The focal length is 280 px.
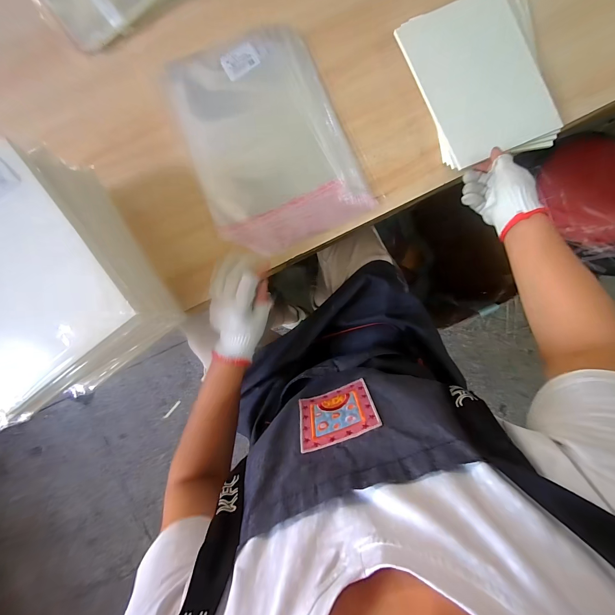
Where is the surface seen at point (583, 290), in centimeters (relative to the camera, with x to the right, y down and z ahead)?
(33.1, -2.1, 34.0)

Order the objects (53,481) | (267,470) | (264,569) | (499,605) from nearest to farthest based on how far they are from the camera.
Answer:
(499,605), (264,569), (267,470), (53,481)

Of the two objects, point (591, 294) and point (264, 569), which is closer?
point (264, 569)

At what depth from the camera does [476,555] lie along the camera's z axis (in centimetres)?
15.2

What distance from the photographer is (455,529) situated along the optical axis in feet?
0.55

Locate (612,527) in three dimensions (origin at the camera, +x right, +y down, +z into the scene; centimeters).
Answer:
(15.8, 11.4, 14.7)

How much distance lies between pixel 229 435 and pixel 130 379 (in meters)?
1.22

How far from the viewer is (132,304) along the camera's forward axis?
319 millimetres

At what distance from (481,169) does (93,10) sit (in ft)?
2.24

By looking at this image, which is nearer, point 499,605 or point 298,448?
point 499,605

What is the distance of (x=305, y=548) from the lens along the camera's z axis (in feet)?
0.62

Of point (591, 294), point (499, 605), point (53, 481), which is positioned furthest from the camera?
point (53, 481)

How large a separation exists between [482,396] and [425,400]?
1293 millimetres

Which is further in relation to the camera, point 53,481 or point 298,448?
point 53,481

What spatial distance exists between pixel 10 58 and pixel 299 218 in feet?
1.83

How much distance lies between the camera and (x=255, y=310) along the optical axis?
0.41m

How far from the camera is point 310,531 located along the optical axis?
0.20 m

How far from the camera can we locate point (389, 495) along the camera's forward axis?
0.20 meters

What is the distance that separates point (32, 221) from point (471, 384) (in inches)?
59.25

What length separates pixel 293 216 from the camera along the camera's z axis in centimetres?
48.0

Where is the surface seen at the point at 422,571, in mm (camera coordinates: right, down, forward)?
(62, 142, 153)

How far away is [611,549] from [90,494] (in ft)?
5.46

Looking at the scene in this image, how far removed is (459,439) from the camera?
217mm
